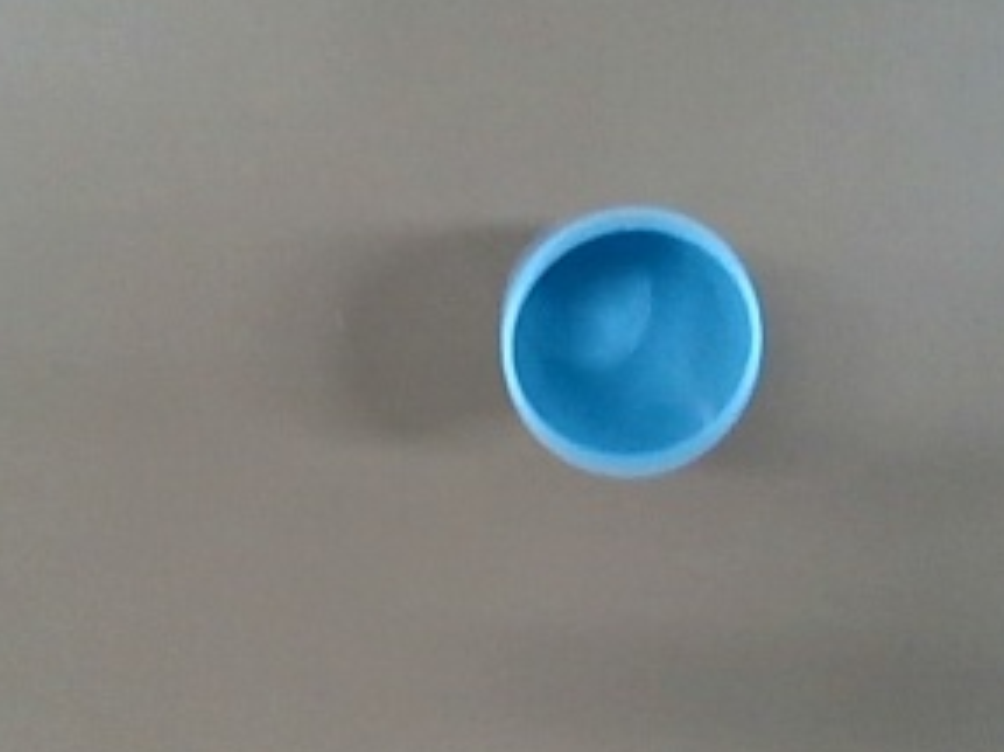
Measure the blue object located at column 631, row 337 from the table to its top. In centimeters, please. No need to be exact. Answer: About 10 centimetres
